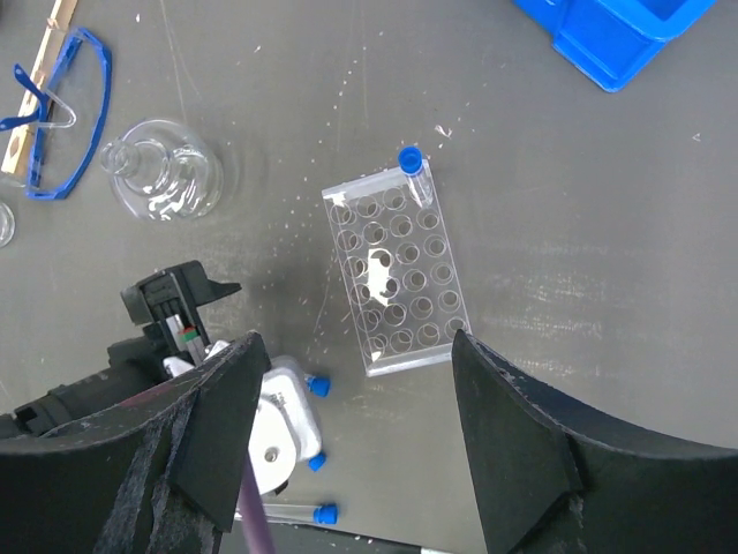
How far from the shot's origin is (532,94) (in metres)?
0.32

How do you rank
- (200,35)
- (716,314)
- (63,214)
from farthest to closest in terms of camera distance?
(63,214) → (200,35) → (716,314)

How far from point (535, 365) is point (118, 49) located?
423 millimetres

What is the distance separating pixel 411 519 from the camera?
34.1cm

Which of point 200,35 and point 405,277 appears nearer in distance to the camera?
point 405,277

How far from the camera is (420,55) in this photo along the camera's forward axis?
330 millimetres

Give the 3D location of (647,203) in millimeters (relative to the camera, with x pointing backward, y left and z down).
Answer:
(-303, -189, -52)

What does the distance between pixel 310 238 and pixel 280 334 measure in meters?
0.08

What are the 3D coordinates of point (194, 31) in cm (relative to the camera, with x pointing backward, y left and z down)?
(-36.5, 14.3, -20.3)

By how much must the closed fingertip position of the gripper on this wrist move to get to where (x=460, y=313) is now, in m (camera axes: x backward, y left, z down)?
(-0.179, -0.070, 0.003)

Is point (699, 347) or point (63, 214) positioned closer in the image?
point (699, 347)

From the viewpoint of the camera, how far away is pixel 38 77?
388 mm

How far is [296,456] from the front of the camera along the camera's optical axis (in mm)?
182

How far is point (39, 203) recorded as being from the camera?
398 millimetres

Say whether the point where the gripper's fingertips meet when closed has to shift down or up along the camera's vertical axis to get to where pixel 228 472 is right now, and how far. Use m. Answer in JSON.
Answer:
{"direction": "down", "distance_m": 0.027}

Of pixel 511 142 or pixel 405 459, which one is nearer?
pixel 511 142

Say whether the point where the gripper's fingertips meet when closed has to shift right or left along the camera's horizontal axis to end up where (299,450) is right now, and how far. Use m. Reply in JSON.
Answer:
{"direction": "left", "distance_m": 0.025}

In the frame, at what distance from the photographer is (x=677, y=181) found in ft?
0.98

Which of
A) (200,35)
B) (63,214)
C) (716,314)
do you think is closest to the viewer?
(716,314)

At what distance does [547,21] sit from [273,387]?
293mm

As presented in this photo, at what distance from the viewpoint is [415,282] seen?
33.3 centimetres

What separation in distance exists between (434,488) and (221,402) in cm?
27.8

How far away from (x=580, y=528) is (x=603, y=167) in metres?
0.30

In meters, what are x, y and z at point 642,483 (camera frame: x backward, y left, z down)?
(-0.049, -0.030, 0.022)

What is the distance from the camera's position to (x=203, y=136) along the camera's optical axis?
0.36 m

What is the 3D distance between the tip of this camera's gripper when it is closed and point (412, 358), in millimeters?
192

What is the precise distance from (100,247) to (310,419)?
0.30 m
